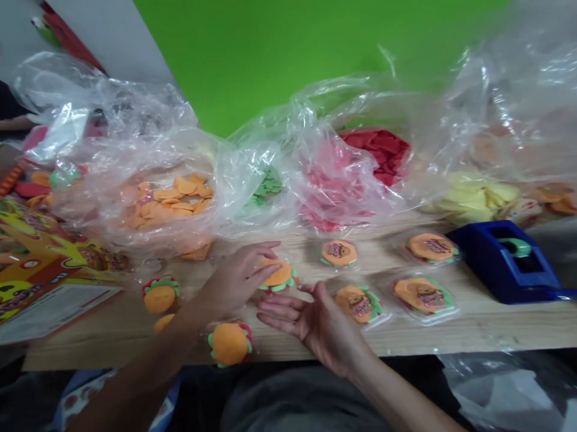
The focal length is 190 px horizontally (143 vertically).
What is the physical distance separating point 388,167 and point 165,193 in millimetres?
579

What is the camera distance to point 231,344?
0.868ft

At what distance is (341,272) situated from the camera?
14.57 inches

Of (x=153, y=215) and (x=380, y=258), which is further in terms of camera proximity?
(x=153, y=215)

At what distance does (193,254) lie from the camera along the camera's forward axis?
1.220 feet

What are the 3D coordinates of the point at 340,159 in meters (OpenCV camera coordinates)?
(0.079, -0.120, 0.316)

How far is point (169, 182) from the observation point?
0.543 meters

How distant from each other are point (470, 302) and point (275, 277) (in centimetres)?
31.4

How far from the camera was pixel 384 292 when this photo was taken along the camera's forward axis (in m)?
0.332

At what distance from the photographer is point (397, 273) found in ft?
1.202

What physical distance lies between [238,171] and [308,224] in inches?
7.80

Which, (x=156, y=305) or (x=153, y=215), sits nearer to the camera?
(x=156, y=305)

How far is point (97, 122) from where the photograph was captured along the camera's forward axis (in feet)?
1.840

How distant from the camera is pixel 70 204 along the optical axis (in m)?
0.368

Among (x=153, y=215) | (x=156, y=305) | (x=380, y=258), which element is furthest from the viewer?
(x=153, y=215)

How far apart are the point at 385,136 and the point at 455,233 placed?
31.8 cm

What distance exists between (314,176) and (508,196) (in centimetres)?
34.2

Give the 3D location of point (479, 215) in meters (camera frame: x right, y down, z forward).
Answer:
(0.342, -0.001, 0.407)

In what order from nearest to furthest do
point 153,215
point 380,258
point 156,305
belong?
point 156,305 → point 380,258 → point 153,215

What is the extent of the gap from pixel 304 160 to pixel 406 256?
0.297 metres

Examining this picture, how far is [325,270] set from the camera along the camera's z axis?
372 millimetres

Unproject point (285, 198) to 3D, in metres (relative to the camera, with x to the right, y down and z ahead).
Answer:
(-0.009, -0.045, 0.369)
